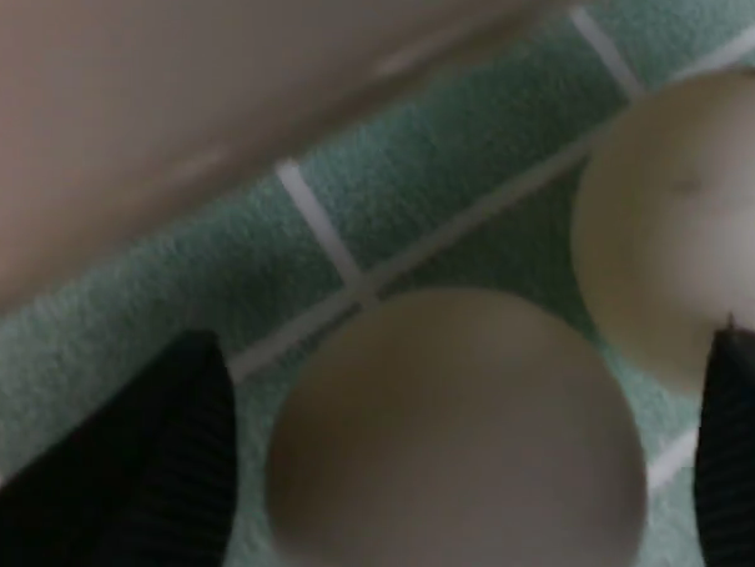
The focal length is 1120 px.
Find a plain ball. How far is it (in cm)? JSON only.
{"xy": [456, 443], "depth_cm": 10.2}
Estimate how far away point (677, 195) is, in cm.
12.0
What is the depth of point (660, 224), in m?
0.120
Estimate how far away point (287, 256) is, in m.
0.143
